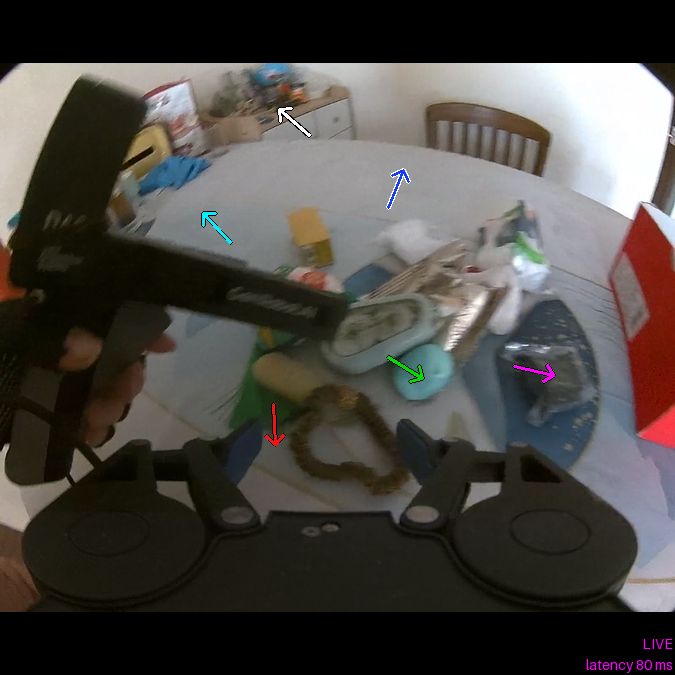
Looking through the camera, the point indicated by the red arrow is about 20.3 centimetres away.
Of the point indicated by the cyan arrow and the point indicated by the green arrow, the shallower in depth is the point indicated by the green arrow.
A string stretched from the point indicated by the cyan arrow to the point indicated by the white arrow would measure 69.3 centimetres.
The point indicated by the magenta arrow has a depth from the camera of 17.8 centimetres.
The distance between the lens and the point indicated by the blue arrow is 43.1 centimetres.
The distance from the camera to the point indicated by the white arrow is 79.7 centimetres.
